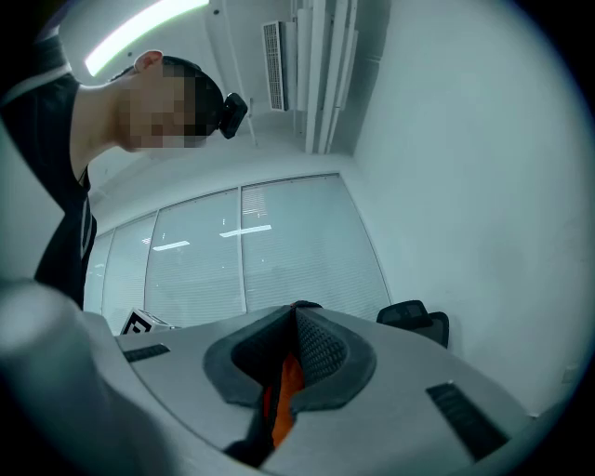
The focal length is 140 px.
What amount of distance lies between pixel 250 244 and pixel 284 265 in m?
0.342

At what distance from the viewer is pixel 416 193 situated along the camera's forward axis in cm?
78.5

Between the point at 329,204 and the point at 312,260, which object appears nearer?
the point at 312,260

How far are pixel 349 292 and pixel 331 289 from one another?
138mm

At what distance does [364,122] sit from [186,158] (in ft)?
8.328

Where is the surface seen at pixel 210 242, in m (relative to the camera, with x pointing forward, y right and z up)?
(1.138, -0.776, -0.062)

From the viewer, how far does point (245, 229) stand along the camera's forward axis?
46.94 inches

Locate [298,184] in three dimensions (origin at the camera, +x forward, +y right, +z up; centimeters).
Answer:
(141.3, 1.6, 53.0)

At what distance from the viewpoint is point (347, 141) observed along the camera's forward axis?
161.3cm

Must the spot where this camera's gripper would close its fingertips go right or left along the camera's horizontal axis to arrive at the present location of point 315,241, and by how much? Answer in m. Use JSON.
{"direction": "right", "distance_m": 0.157}

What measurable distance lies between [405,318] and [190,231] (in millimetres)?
1882

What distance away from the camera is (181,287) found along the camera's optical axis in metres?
0.962

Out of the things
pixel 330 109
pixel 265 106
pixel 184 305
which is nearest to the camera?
pixel 184 305

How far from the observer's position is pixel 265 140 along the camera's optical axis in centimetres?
175.2

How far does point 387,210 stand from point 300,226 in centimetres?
79.5

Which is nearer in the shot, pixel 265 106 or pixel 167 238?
pixel 167 238

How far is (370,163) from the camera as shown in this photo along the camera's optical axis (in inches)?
49.51

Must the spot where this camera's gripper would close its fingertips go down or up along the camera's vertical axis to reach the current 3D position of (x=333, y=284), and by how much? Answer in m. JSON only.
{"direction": "down", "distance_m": 0.318}

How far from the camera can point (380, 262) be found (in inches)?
40.88

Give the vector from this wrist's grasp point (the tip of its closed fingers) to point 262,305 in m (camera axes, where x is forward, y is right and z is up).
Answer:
(0.826, -0.242, -0.452)

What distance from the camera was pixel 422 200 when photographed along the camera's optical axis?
0.740 m

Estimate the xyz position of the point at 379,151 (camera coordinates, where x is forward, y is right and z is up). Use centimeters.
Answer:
(107.3, 76.1, 77.9)

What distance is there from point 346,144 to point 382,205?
3.513ft

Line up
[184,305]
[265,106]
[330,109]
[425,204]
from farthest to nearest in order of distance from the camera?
[265,106]
[330,109]
[184,305]
[425,204]

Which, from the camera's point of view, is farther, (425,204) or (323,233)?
(323,233)

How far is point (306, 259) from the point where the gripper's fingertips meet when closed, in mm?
985

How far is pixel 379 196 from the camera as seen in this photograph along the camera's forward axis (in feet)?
3.967
